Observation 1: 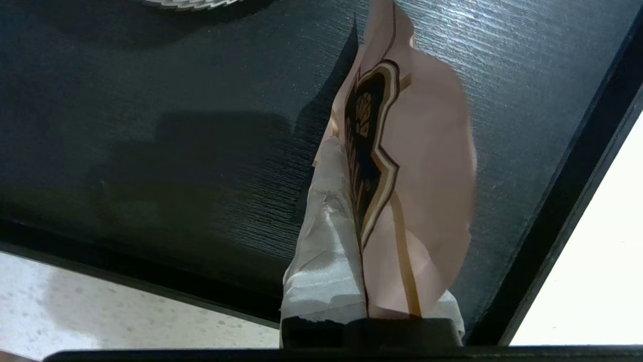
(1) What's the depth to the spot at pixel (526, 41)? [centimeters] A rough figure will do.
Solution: 11 centimeters
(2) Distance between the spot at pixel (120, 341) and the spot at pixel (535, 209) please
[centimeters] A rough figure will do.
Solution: 19 centimeters
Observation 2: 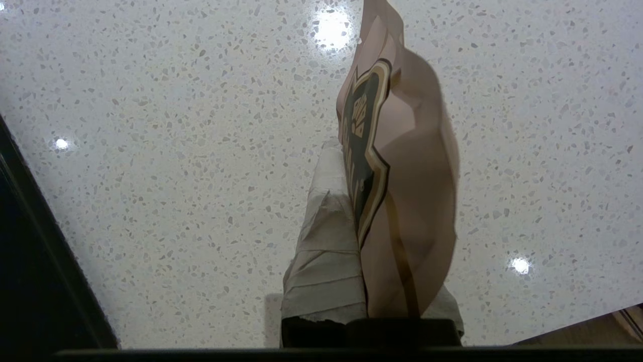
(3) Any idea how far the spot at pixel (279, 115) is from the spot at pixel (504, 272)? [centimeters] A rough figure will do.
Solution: 17 centimeters
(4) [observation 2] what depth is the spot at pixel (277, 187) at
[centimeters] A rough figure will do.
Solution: 20 centimeters
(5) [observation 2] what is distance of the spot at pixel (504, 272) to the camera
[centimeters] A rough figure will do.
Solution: 20 centimeters
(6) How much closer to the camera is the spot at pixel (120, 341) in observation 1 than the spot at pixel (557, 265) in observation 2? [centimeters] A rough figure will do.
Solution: 5 centimeters
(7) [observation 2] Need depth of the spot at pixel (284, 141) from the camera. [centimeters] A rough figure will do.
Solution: 20 centimeters
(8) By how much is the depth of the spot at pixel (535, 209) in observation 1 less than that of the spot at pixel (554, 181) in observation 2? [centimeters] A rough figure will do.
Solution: 7 centimeters
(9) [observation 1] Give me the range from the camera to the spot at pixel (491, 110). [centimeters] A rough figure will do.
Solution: 11 centimeters
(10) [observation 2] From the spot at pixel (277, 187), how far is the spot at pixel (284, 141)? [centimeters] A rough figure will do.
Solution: 3 centimeters
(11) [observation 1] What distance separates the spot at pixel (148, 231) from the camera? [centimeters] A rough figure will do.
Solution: 13 centimeters
